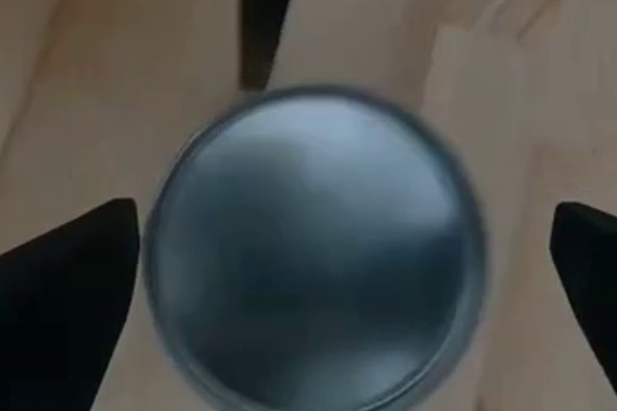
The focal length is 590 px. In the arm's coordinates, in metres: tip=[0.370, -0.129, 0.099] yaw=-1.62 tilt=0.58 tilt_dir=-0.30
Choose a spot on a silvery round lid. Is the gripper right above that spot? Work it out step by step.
Silvery round lid: at (313, 245)
Spot straight below the gripper: (348, 235)
Gap right in the image ≈ -0.007 m
Gap up in the image ≈ -0.002 m
Image right, in the arm's axes = (cos(yaw), sin(yaw)) = (cos(-1.62), sin(-1.62)) = (-0.049, -0.999)
Image up, in the arm's axes = (-sin(yaw), cos(yaw)) = (0.999, -0.049)
Move = gap right × image right + gap up × image up = -0.007 × (-0.049, -0.999) + (-0.002) × (0.999, -0.049) = (-0.002, 0.007) m
New position = tip + move = (0.370, -0.129) + (-0.002, 0.007) = (0.368, -0.122) m
Distance to move = √((-0.002)² + 0.007²) = 0.007 m
Lined up (within 0.02 m)? 0.007 < 0.02, so yes
